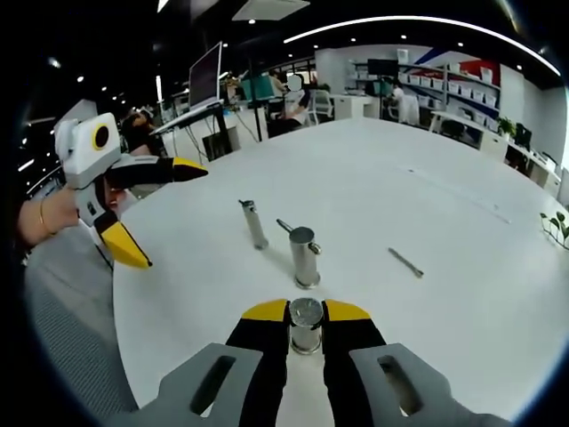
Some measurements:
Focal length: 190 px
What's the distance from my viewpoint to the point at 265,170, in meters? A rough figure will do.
roughly 0.40 meters
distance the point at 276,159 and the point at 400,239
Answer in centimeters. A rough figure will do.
roughly 35 centimeters
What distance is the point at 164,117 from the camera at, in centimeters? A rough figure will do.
roughly 312 centimeters
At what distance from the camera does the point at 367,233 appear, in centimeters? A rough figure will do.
roughly 22 centimeters
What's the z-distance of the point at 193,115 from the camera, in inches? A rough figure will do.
roughly 19 inches
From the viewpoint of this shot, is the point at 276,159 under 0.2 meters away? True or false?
false
